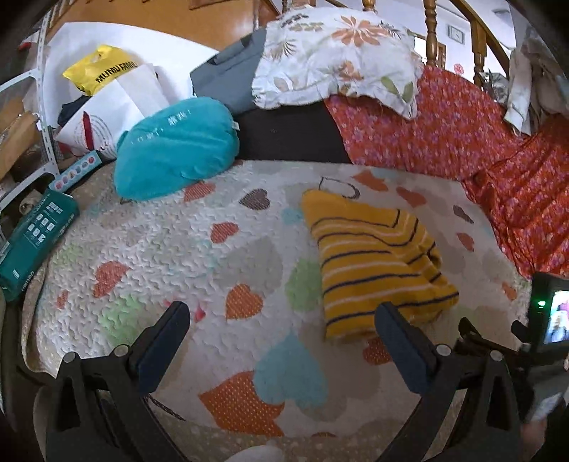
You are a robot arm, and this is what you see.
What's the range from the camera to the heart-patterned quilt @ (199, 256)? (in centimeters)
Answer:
Depth: 37.4 cm.
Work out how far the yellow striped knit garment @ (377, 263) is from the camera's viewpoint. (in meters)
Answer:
Approximately 0.261 m.
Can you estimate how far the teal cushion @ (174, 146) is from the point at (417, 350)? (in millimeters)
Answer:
That's roughly 584 mm.
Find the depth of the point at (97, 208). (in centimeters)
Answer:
That's 45.5 cm.
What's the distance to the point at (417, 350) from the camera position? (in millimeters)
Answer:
Roughly 62 mm.
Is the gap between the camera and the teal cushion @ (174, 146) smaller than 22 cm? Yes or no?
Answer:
no
